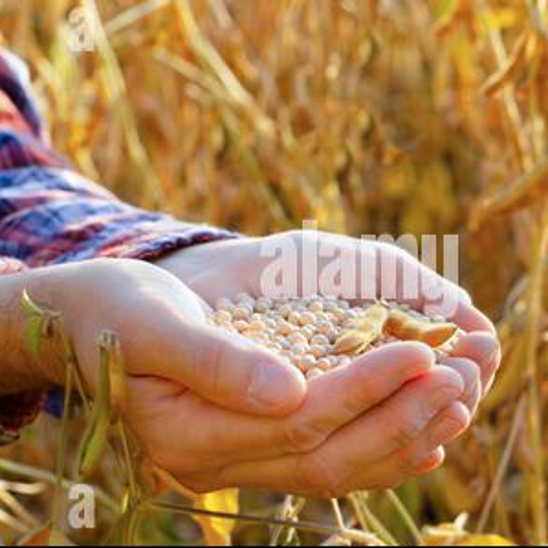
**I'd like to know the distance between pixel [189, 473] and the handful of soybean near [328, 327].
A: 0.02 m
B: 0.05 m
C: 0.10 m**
C: 0.10 m

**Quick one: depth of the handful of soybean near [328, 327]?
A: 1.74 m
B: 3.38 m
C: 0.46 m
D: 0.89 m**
D: 0.89 m

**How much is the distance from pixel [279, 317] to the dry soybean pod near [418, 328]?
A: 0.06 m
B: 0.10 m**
A: 0.06 m

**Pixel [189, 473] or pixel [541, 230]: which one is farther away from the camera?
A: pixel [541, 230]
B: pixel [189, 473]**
A: pixel [541, 230]

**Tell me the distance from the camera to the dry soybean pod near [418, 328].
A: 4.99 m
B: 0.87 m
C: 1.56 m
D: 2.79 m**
B: 0.87 m

